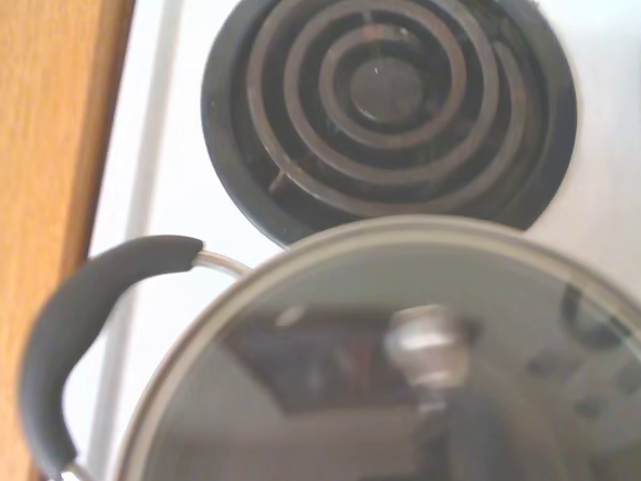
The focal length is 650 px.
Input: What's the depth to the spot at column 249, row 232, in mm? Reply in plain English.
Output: The range from the camera to the spot at column 249, row 232 is 299 millimetres.
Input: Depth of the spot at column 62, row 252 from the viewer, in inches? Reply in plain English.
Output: The camera sees the spot at column 62, row 252 at a depth of 11.5 inches.
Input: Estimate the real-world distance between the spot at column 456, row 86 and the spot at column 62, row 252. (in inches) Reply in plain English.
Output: Measured point to point, the spot at column 456, row 86 and the spot at column 62, row 252 are 7.7 inches apart.
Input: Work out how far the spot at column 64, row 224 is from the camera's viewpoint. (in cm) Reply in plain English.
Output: Measured from the camera, the spot at column 64, row 224 is 29.5 centimetres away.
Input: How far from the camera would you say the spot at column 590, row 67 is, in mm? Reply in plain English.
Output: Seen from the camera, the spot at column 590, row 67 lies at a depth of 319 millimetres.
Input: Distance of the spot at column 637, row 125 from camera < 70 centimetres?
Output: yes
